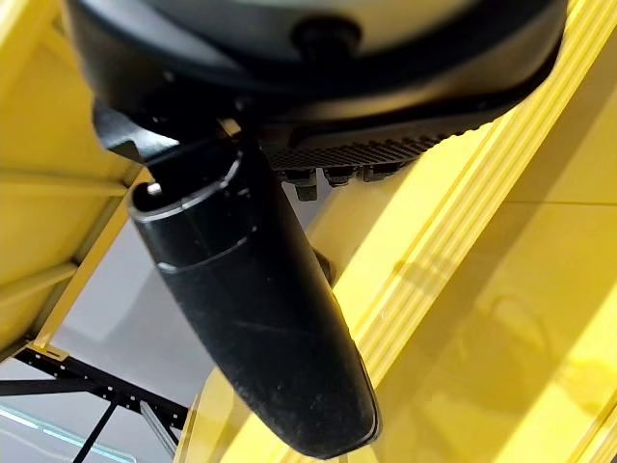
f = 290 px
the point at (304,122) distance to camera (centimeters): 5.6
the point at (148,67) vs the point at (431,266) farther: point at (431,266)
the point at (306,285) camera depth (centimeters): 6.8
the point at (304,122) to the point at (486,142) straight line (centimeters): 28.6
larger camera distance the point at (362,253) or the point at (486,142): point at (362,253)
distance the point at (362,253) to the point at (148,67) (centimeters): 33.4
the point at (372,230) observed depth (centimeters): 37.4
Euclidean distance the point at (306,285) to the point at (431,266) (centimeters): 23.4
